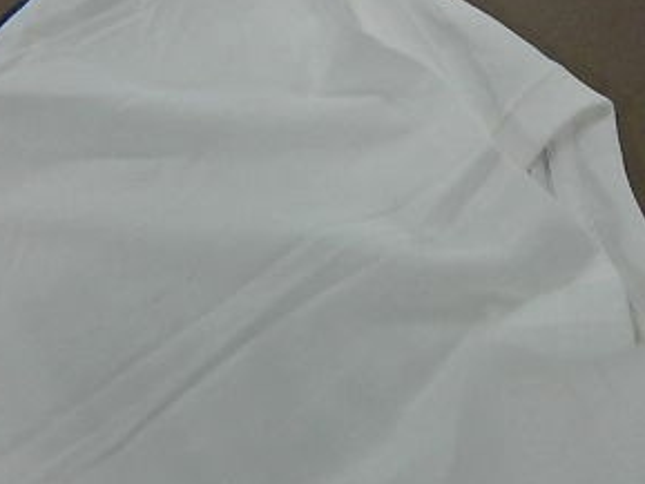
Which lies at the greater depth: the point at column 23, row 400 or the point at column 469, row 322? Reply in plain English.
When the point at column 23, row 400 and the point at column 469, row 322 are compared by camera distance, the farther is the point at column 23, row 400.
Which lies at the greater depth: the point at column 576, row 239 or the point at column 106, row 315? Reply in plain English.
When the point at column 576, row 239 and the point at column 106, row 315 are compared by camera distance, the farther is the point at column 106, row 315.
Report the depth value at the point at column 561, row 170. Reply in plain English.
The camera sees the point at column 561, row 170 at a depth of 37.3 cm.
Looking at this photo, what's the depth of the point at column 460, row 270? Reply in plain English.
The point at column 460, row 270 lies at roughly 37.7 cm from the camera.
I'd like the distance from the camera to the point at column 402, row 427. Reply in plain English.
The point at column 402, row 427 appears at a camera distance of 37.9 cm.
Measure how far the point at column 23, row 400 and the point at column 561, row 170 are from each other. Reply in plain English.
Straight-line distance, the point at column 23, row 400 to the point at column 561, row 170: 22.9 cm.
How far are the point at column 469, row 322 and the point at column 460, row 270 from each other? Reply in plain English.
Measured in 3D, the distance from the point at column 469, row 322 to the point at column 460, row 270 is 1.9 cm.
